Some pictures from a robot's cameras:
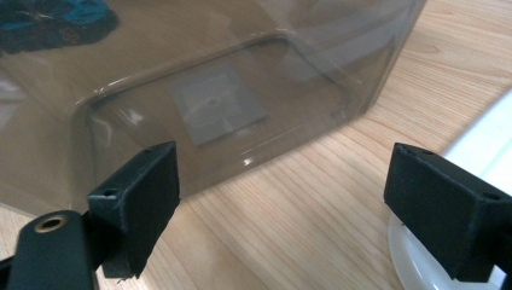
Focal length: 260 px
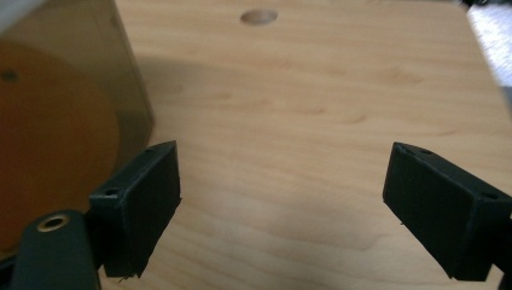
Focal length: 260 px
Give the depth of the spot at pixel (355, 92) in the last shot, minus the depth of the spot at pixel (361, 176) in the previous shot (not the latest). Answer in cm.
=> 9.2
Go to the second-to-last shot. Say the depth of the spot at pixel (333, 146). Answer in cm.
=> 15.4
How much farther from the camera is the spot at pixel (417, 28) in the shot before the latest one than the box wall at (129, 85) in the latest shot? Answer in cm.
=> 3.5
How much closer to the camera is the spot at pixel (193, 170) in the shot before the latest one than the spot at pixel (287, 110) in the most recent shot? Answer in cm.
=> 7.4
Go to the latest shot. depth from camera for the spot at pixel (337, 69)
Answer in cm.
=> 25.6
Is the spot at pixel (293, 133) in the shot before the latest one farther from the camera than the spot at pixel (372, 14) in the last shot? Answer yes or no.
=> No
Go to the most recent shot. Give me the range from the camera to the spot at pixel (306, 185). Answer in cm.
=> 17.4
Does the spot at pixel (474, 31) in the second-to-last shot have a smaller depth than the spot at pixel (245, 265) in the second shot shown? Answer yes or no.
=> No
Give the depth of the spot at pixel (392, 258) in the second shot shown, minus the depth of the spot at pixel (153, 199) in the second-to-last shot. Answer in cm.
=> 6.6
